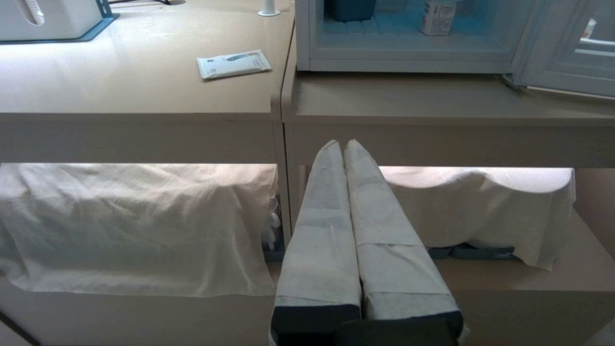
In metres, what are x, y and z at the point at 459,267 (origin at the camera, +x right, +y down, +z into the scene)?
(0.384, 0.238, 0.875)

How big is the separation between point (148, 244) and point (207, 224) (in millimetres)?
163

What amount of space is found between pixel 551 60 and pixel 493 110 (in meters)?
0.107

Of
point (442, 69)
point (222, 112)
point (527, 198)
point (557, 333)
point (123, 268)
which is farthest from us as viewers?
point (557, 333)

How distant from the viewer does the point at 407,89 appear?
563 millimetres

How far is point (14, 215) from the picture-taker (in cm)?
85.5

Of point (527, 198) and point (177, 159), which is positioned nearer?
point (177, 159)

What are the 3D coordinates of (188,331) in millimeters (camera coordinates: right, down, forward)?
(-343, 457, 1008)

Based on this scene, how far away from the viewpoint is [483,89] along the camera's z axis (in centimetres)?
56.2

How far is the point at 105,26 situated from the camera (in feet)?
2.704

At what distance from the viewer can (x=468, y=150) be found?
55.0 cm

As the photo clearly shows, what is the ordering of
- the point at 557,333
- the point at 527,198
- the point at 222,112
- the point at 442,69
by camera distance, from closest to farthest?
the point at 222,112 → the point at 442,69 → the point at 527,198 → the point at 557,333

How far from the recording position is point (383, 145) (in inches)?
21.57

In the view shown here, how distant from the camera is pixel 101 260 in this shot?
0.880 meters

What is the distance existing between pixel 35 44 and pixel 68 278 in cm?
54.8

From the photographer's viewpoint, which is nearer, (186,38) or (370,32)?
(370,32)

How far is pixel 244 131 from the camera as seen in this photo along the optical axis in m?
0.539

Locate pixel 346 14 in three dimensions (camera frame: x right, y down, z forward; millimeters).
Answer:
(72, -292, 640)

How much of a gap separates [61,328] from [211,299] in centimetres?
50.5

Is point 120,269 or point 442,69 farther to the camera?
point 120,269

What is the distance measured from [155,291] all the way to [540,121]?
87.7cm

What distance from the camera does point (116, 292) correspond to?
2.824 feet

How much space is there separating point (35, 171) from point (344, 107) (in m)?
0.817
